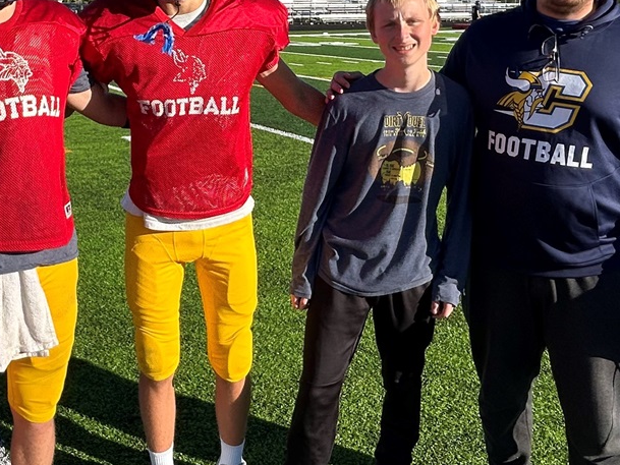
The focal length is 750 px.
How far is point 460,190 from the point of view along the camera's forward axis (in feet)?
7.44

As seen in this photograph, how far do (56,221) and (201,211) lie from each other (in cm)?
46

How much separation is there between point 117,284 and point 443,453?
7.60 ft

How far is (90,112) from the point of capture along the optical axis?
230 cm

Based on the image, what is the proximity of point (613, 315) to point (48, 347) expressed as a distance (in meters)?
1.58

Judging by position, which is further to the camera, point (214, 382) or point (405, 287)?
point (214, 382)

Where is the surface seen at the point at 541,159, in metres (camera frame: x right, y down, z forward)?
(0.64, -0.21, 2.16)

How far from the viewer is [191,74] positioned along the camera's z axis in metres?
2.22

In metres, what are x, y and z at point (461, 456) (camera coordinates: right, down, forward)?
(0.56, 0.84, 2.90)

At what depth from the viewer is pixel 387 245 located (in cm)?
227

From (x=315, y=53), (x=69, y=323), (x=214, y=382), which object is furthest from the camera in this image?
(x=315, y=53)

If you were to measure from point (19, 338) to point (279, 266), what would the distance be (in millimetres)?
2841

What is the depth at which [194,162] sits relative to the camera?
7.52ft

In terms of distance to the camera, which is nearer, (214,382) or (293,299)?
(293,299)

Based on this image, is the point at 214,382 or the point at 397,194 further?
the point at 214,382

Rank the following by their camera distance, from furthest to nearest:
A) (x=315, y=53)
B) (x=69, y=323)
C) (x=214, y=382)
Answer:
(x=315, y=53), (x=214, y=382), (x=69, y=323)

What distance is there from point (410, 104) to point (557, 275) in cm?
64

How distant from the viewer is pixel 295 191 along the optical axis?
6.51 m

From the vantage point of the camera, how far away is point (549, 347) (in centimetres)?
227

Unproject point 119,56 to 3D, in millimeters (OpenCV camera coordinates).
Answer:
(-570, -528, 2174)

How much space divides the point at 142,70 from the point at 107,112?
0.24 metres

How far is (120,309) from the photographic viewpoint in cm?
410

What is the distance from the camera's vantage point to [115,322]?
12.9 ft
